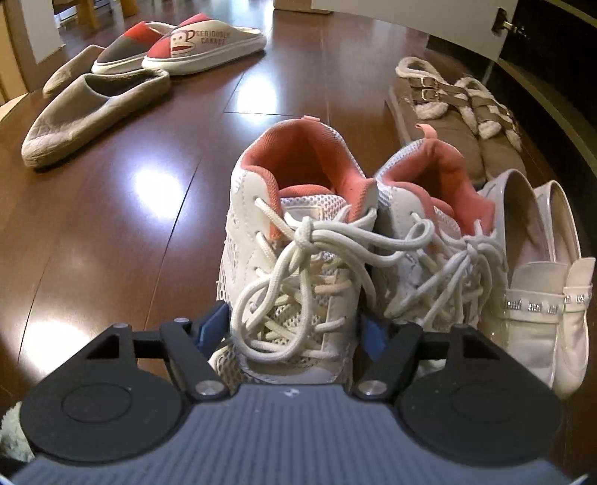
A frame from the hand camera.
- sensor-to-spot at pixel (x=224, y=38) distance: 414 mm
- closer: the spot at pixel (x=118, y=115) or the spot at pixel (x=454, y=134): the spot at pixel (x=454, y=134)
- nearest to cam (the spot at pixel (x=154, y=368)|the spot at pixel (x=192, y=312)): the spot at pixel (x=154, y=368)
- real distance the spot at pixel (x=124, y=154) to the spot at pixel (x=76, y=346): 234 mm
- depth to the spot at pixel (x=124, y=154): 295 mm
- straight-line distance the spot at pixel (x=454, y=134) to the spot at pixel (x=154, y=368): 370 mm
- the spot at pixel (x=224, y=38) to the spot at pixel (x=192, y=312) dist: 483 mm
